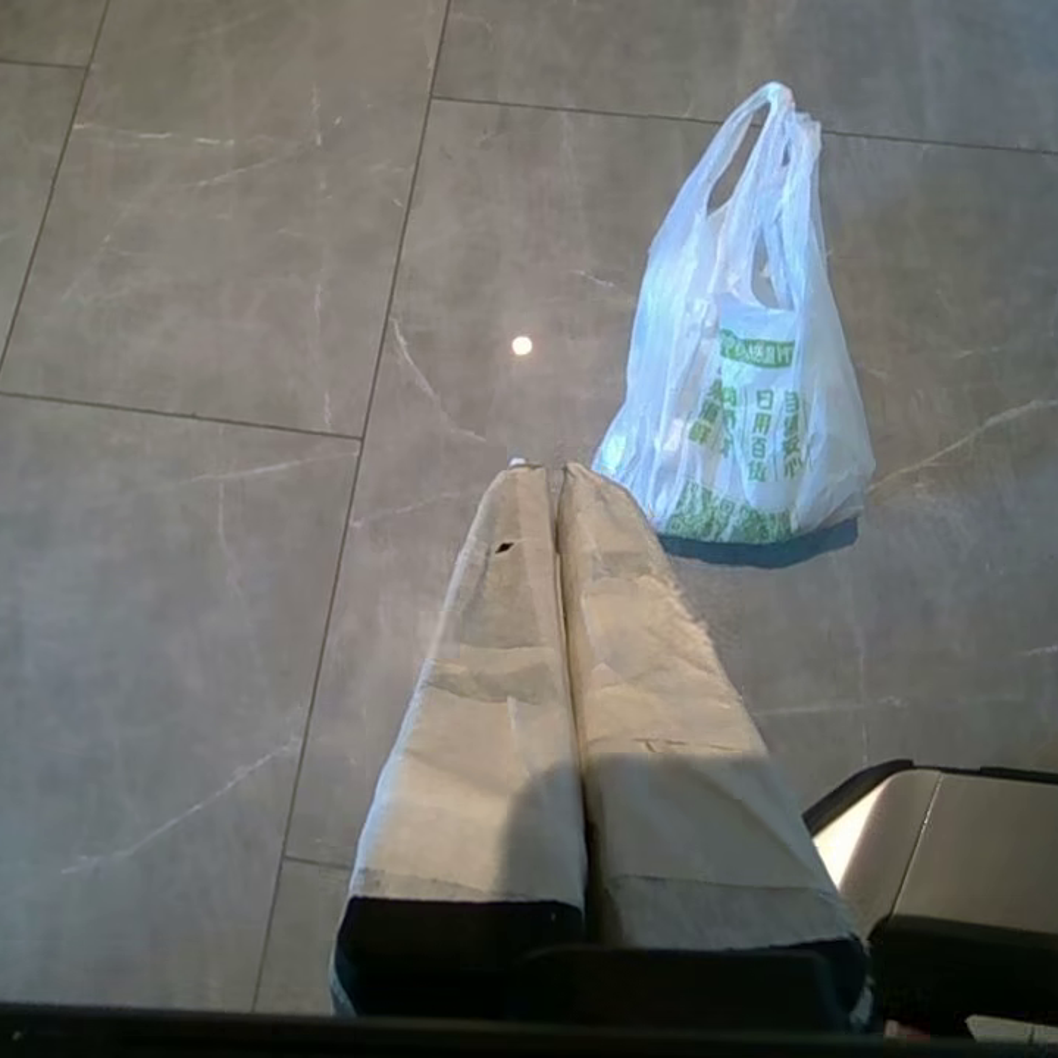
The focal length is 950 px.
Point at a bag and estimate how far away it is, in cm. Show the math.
Pixel: (736, 443)
Edge pixels: (687, 181), (746, 542)
Apparent size = √((746 − 687)² + (542 − 181)²) = 366 px
Actual size ≈ 31.9 cm
Depth = focal length × actual size ÷ apparent size = 950 × 31.9 ÷ 366 = 82.8 cm
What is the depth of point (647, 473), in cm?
83.0
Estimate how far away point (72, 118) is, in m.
1.077
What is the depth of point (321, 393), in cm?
98.0
